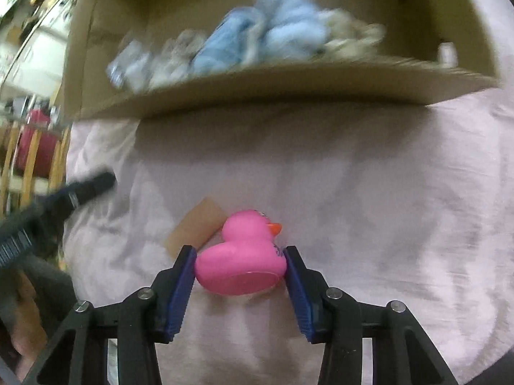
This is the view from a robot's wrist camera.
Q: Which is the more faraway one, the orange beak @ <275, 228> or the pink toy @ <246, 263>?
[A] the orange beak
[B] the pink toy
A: [A] the orange beak
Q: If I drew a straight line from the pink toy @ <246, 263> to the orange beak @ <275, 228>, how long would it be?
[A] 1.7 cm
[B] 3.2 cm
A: [B] 3.2 cm
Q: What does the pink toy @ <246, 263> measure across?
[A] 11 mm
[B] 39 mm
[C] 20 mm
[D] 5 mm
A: [B] 39 mm
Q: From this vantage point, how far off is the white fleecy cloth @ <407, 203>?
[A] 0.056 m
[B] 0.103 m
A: [B] 0.103 m
